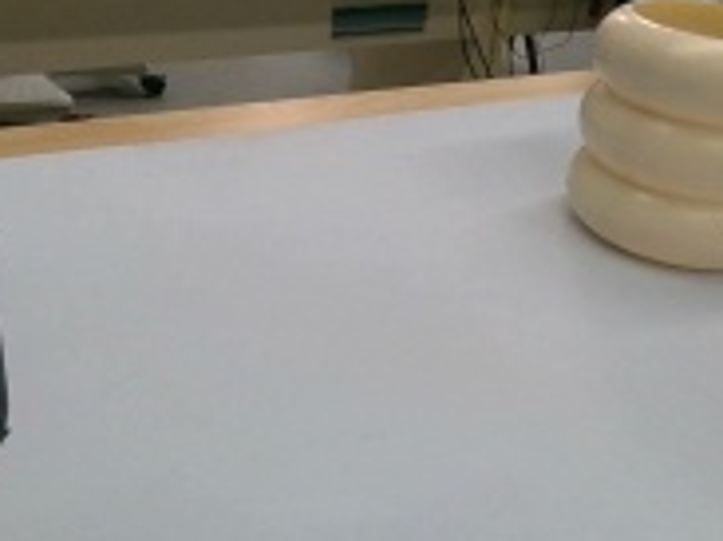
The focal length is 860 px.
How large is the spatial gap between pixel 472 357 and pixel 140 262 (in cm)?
13.9

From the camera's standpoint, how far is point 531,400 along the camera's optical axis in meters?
0.293

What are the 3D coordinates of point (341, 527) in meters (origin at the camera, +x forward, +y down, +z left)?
(0.238, 0.069, 0.006)

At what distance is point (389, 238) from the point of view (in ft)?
1.262

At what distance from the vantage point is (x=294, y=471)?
0.254 meters

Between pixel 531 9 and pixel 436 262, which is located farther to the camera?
pixel 531 9

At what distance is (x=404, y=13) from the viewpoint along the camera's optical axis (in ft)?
5.520

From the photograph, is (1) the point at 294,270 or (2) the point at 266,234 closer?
(1) the point at 294,270

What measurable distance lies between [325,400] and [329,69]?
190.9 centimetres

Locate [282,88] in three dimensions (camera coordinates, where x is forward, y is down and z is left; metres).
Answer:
(2.175, -0.469, 0.205)

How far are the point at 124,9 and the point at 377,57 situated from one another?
1.786ft

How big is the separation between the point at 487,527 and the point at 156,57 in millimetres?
1405

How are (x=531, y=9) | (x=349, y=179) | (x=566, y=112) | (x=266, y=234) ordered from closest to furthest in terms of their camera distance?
(x=266, y=234) → (x=349, y=179) → (x=566, y=112) → (x=531, y=9)

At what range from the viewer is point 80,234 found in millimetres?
364

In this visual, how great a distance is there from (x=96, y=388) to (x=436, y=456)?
0.111 meters

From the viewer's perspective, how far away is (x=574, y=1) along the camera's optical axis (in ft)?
6.058

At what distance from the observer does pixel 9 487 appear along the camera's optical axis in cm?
23.8

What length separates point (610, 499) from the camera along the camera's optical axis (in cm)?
25.7

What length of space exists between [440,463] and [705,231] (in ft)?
0.562

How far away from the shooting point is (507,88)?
0.636 m

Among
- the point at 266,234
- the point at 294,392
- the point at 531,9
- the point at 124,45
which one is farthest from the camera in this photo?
the point at 531,9

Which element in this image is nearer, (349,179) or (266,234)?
(266,234)

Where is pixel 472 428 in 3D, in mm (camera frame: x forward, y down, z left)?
(279, 50, -35)
